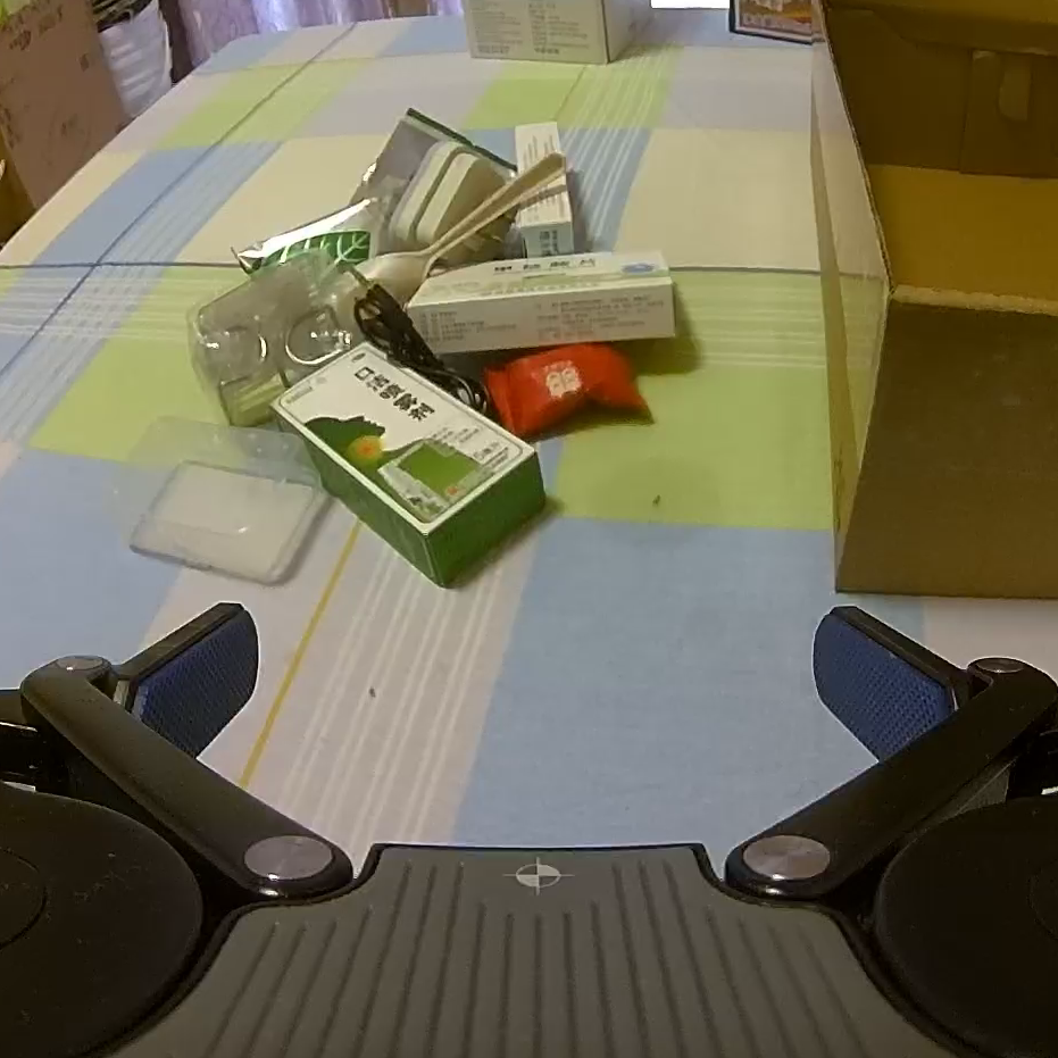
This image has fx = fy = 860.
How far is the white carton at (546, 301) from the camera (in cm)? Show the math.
Physical size ≈ 11.7 cm
Edge pixels: (408, 313), (672, 291)
Size in the image = sqrt((672 - 408)^2 + (313 - 291)^2) = 265 px
Distance from the camera = focal length * physical size / size in the image = 860 * 11.7 / 265 = 38.0 cm
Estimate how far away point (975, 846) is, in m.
0.054
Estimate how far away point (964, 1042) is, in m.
0.036
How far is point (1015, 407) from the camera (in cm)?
21.6
